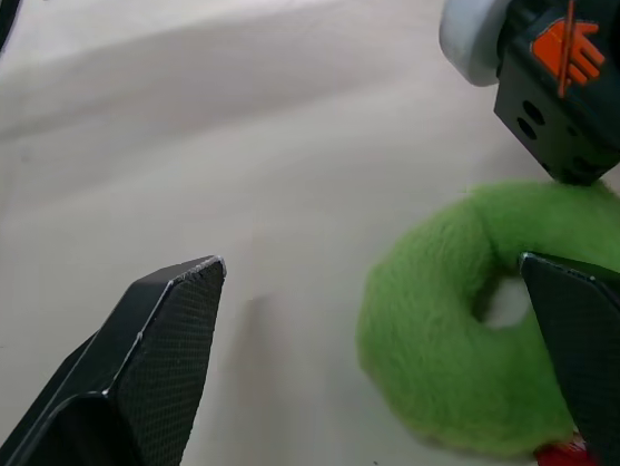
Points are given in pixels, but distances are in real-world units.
**Could you work out the distance between the spot at (261, 463) and the spot at (115, 44)? A rough figure will do.**
about 182 mm

**Give me the range from the camera to the spot at (115, 44). A rough figure will do.**
about 193 mm

**need distance the spot at (40, 108) to the spot at (415, 300)
A rough figure will do.**
about 163 mm

